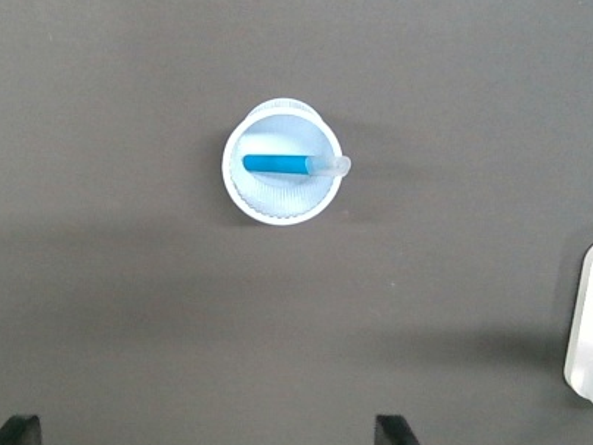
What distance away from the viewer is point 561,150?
0.54 metres

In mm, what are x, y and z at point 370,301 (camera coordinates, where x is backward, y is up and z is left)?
(-573, -79, -72)

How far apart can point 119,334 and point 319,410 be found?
0.23 metres

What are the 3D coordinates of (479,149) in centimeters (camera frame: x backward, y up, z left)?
(-53.8, 6.6, -16.4)

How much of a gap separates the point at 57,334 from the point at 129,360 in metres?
0.08

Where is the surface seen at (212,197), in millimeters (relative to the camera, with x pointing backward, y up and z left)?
(-536, 24, 81)

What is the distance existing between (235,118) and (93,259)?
0.651 ft

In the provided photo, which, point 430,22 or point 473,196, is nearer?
point 430,22

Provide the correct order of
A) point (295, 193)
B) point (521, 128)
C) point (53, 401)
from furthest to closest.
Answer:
point (53, 401), point (521, 128), point (295, 193)

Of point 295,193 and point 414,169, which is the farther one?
point 414,169

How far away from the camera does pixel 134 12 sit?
0.49 metres

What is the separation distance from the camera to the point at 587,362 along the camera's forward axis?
0.58m

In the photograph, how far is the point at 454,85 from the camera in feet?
1.71

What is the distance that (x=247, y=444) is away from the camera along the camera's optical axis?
61.2 centimetres

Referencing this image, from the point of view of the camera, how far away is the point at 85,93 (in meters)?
0.50

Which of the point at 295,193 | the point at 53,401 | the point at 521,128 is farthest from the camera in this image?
the point at 53,401

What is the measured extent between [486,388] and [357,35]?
37.7 centimetres

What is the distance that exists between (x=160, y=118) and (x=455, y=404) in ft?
1.38

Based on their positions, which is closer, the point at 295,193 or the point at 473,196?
the point at 295,193

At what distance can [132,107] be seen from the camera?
0.51 metres

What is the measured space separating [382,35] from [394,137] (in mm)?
89

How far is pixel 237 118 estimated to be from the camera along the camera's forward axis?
1.699 ft

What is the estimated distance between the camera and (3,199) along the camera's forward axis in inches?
20.68
